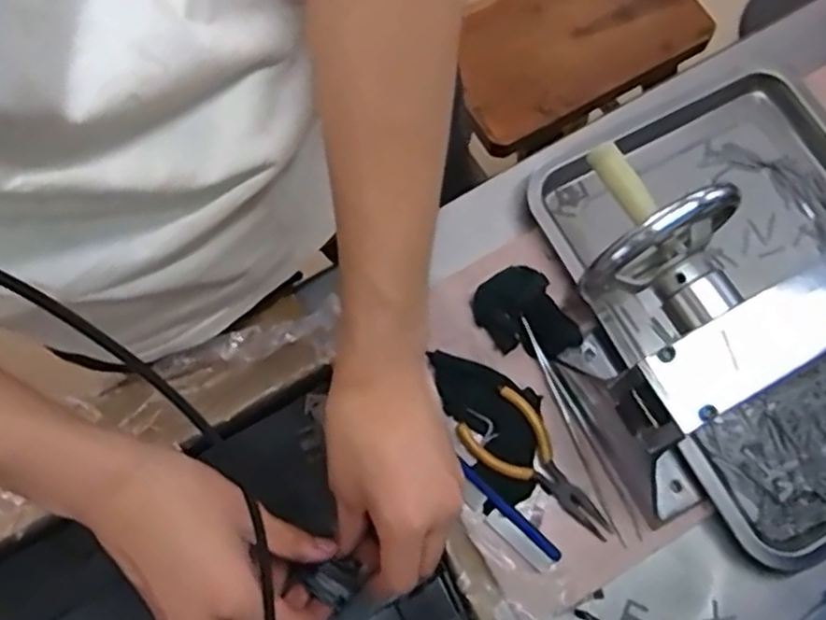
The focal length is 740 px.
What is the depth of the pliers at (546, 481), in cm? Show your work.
Edge pixels: (456, 424), (613, 531)
Real size across the view ≈ 13.4 cm
Apparent size = √((613 - 456)² + (531 - 424)²) = 190 px
Distance from the camera = focal length · real size / apparent size = 740 · 13.4 / 190 = 52.2 cm
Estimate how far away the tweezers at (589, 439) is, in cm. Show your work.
Edge pixels: (527, 319), (638, 538)
Real size across the view ≈ 17.9 cm
Apparent size = √((638 - 527)² + (538 - 319)²) = 246 px
Distance from the camera = focal length · real size / apparent size = 740 · 17.9 / 246 = 53.8 cm
